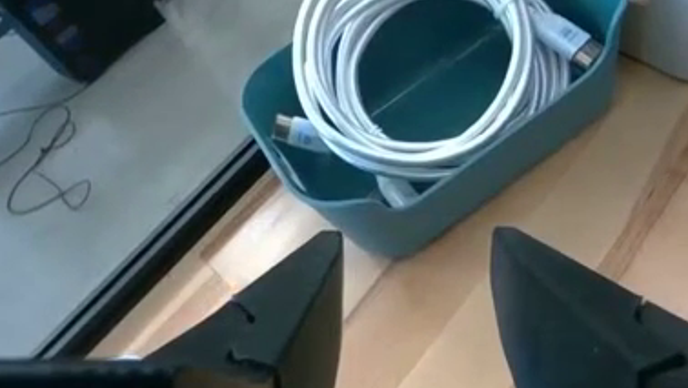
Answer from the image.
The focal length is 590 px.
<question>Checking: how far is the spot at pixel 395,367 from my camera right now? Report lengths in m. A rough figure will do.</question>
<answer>0.30 metres</answer>
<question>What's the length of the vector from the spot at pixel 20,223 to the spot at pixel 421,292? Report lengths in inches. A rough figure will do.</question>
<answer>86 inches</answer>
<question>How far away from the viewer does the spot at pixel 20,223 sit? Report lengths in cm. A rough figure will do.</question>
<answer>215 centimetres</answer>
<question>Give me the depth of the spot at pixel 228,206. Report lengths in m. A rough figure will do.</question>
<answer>0.42 metres</answer>
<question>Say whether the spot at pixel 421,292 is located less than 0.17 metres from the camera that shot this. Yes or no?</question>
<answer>No</answer>
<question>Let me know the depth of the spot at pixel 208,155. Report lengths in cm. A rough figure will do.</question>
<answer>194 centimetres</answer>
